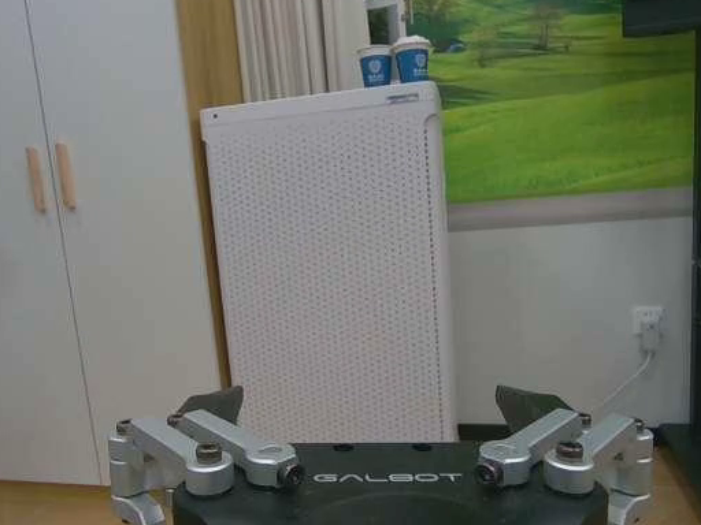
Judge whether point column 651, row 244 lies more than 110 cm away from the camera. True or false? True
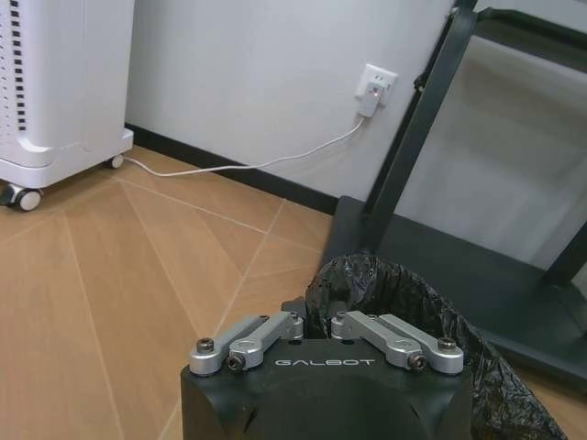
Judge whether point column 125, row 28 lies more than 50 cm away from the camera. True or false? True
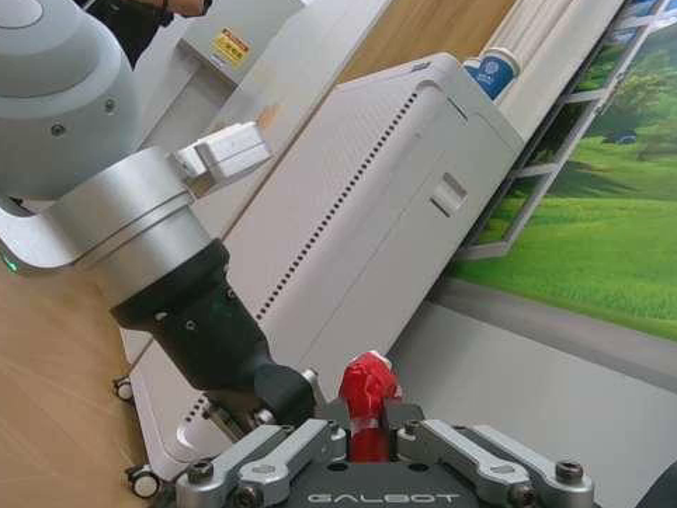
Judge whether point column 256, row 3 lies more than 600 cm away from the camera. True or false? False
